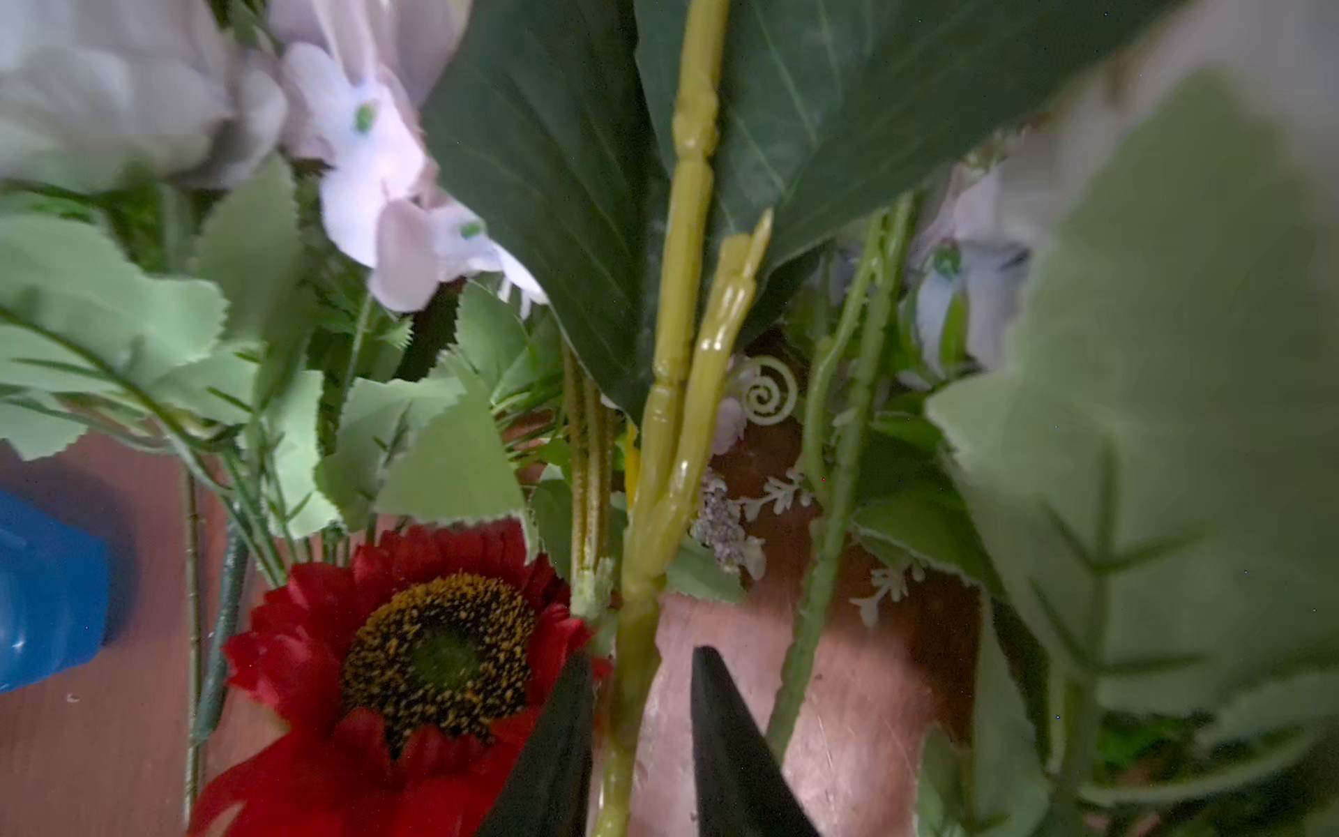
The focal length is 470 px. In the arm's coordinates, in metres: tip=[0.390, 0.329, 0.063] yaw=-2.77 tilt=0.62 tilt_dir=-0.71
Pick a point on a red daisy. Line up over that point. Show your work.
Red daisy: pixel (406, 655)
Where the gripper would land: (636, 676)
Offset right in the picture: about -0.061 m
Offset up in the picture: about -0.005 m (measured parallel to the ground, though from here the point appears above the landing spot)
Picture right, in the arm's axes = (cos(yaw), sin(yaw)) = (cos(-2.77), sin(-2.77)) = (-0.932, -0.363)
Picture up, in the arm's axes = (-sin(yaw), cos(yaw)) = (0.363, -0.932)
Move = offset right * picture right + offset up * picture up = -0.061 * (-0.932, -0.363) + (-0.005) * (0.363, -0.932) = (0.055, 0.027) m
New position = tip + move = (0.390, 0.329) + (0.055, 0.027) = (0.445, 0.356) m
Distance to move = sqrt(0.055^2 + 0.027^2) = 0.061 m
Already lined up (within 0.02 m)? 0.061 >= 0.02, so no
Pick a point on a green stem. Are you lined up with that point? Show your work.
Green stem: pixel (886, 257)
Where the gripper would land: (636, 676)
Offset right in the picture: about 0.049 m
Offset up in the picture: about 0.079 m
Picture right, in the arm's axes = (cos(yaw), sin(yaw)) = (cos(-2.77), sin(-2.77)) = (-0.932, -0.363)
Picture up, in the arm's axes = (-sin(yaw), cos(yaw)) = (0.363, -0.932)
Move = offset right * picture right + offset up * picture up = 0.049 * (-0.932, -0.363) + 0.079 * (0.363, -0.932) = (-0.017, -0.091) m
New position = tip + move = (0.390, 0.329) + (-0.017, -0.091) = (0.373, 0.238) m
Distance to move = sqrt((-0.017)^2 + (-0.091)^2) = 0.093 m
Lined up (within 0.02 m)? 0.093 >= 0.02, so no
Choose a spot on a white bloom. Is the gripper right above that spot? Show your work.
White bloom: pixel (127, 79)
Where the gripper would land: (636, 676)
Offset right in the picture: about -0.058 m
Offset up in the picture: about 0.093 m
Picture right, in the arm's axes = (cos(yaw), sin(yaw)) = (cos(-2.77), sin(-2.77)) = (-0.932, -0.363)
Picture up, in the arm's axes = (-sin(yaw), cos(yaw)) = (0.363, -0.932)
Move = offset right * picture right + offset up * picture up = -0.058 * (-0.932, -0.363) + 0.093 * (0.363, -0.932) = (0.088, -0.066) m
New position = tip + move = (0.390, 0.329) + (0.088, -0.066) = (0.478, 0.263) m
Distance to move = sqrt(0.088^2 + (-0.066)^2) = 0.110 m
Lined up (within 0.02 m)? 0.110 >= 0.02, so no
